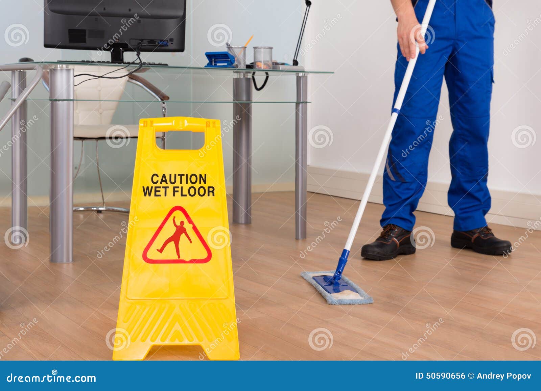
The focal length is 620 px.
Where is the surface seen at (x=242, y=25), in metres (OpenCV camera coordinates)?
(-0.19, -1.19, 4.36)

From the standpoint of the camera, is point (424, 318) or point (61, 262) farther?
point (61, 262)

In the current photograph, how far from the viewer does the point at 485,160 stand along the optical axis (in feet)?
8.29

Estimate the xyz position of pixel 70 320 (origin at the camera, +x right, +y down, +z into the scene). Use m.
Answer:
(-0.53, 0.33, 1.64)

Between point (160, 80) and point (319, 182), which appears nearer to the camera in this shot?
point (160, 80)

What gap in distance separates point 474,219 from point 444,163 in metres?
1.12

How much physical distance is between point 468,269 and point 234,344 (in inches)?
46.2

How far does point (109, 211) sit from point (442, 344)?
96.5 inches

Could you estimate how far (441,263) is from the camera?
2348 millimetres

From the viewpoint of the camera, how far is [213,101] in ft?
7.97

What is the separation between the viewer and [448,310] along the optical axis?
5.82ft

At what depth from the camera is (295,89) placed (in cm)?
272

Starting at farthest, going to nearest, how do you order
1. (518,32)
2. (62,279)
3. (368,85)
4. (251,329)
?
(368,85) > (518,32) > (62,279) > (251,329)

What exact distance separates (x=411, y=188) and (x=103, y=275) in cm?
121

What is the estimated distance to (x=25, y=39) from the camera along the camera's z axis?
3.66 meters

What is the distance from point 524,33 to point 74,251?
2.41m

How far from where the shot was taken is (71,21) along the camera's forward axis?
2340 mm

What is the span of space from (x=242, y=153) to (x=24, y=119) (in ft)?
3.46

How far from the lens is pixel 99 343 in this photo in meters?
1.47

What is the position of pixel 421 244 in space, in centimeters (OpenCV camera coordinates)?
(65, 21, 268)

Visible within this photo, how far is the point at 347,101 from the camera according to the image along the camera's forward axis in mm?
4285

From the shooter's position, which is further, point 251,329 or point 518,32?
point 518,32

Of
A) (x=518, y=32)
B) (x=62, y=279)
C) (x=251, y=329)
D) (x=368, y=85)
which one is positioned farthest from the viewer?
(x=368, y=85)
